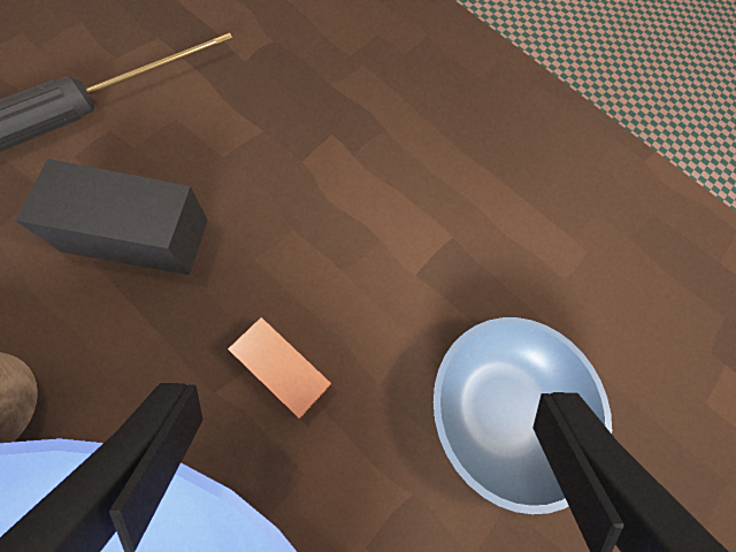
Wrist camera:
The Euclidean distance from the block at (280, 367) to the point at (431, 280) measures 8.7 cm.
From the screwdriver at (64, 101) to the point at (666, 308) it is 32.9 cm.
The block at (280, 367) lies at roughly 17.4 cm from the camera.
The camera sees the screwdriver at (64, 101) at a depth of 20.1 cm.
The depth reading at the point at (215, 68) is 23.9 cm.
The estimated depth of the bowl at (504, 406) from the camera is 18.8 cm.
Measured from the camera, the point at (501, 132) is 24.9 cm away.
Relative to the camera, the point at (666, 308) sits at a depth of 22.1 cm.
